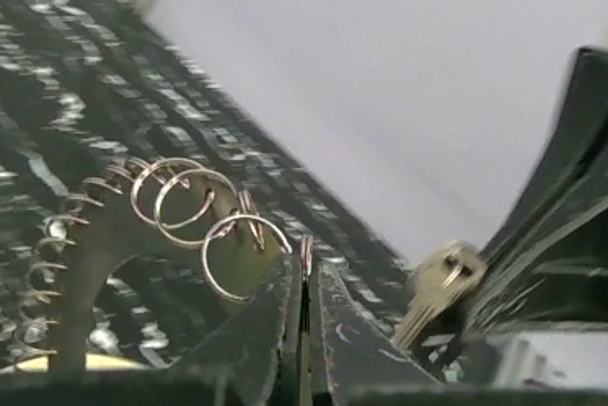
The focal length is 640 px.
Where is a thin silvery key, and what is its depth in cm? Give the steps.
Pixel: (455, 268)
Endpoints: (412, 270), (447, 309)
Size in pixels = sqrt((447 - 412)^2 + (309 - 270)^2) = 52 px
Physical size ≈ 1.8 cm
Depth = focal length * physical size / size in pixels = 640 * 1.8 / 52 = 22.2 cm
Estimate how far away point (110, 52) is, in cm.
78.9
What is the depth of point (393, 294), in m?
0.750
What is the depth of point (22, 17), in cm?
73.9
